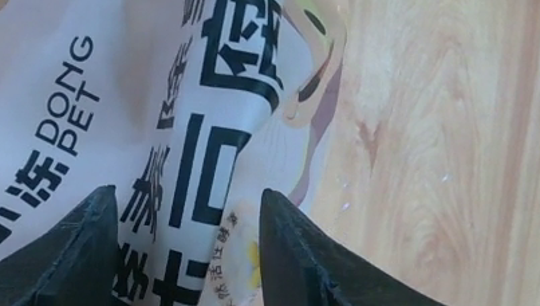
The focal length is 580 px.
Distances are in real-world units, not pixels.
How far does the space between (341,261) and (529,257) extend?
251mm

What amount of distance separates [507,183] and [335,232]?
9.4cm

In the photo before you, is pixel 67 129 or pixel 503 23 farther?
pixel 503 23

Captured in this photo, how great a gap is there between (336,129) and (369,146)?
1.9 centimetres

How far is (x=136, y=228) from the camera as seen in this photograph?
14.2 centimetres

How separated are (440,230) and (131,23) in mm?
212

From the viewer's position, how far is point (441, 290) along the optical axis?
0.314 meters

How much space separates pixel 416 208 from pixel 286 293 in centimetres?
21.9

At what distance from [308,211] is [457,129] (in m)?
0.093

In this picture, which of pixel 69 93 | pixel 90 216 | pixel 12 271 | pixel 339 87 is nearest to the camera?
pixel 12 271

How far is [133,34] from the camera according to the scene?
0.164 meters

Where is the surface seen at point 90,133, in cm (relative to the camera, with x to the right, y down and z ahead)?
(-5.2, -0.6, 16.3)

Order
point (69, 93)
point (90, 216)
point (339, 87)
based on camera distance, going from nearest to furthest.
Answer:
point (90, 216) < point (69, 93) < point (339, 87)

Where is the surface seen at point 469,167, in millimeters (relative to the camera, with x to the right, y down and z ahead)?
(103, 7, 319)

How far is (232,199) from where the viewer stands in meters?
0.134

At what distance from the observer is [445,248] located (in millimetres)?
315

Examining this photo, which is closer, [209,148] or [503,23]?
[209,148]

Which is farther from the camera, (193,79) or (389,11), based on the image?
(389,11)

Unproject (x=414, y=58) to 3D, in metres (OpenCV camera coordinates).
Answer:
(0.075, -0.050, 0.318)

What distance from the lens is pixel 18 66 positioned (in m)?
0.163

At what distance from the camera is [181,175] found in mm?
129

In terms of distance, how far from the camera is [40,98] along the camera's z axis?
0.162 meters

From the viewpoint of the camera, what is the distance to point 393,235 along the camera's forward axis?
1.025ft
